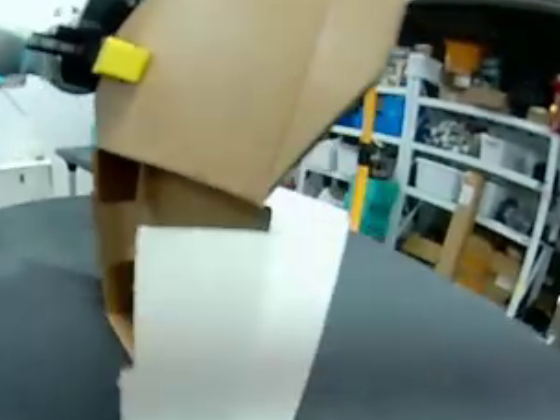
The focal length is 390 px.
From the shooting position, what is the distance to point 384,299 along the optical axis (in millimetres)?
445

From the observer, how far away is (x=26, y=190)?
7.742 feet

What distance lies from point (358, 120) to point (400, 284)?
2.975 metres

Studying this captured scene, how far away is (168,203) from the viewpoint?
26.0 centimetres

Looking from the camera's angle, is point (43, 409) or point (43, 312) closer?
point (43, 409)

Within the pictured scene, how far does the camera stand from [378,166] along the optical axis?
3.048m

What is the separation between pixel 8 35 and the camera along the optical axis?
0.356 metres

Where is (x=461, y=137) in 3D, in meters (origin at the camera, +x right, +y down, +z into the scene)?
(1.318, -0.604, 2.571)

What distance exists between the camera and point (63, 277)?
35.4 cm

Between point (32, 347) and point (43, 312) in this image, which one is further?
point (43, 312)

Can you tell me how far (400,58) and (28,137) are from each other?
2.992 m

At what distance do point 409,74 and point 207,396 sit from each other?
307.9 centimetres

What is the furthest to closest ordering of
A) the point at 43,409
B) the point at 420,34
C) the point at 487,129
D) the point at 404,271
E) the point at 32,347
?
the point at 420,34 → the point at 487,129 → the point at 404,271 → the point at 32,347 → the point at 43,409

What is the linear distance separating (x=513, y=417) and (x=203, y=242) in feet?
1.027

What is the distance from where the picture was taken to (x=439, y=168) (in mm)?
2659

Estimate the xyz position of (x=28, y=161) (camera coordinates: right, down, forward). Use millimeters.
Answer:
(-1779, -478, 2409)

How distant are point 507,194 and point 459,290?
2191mm

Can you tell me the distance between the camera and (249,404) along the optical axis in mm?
133

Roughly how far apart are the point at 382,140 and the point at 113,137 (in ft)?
9.973

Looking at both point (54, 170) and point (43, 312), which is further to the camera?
point (54, 170)

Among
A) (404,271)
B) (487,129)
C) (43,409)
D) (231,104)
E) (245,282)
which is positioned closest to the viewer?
(245,282)

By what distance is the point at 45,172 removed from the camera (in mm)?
2423

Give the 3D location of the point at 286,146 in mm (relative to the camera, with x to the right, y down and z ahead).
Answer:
(2, -19, 115)
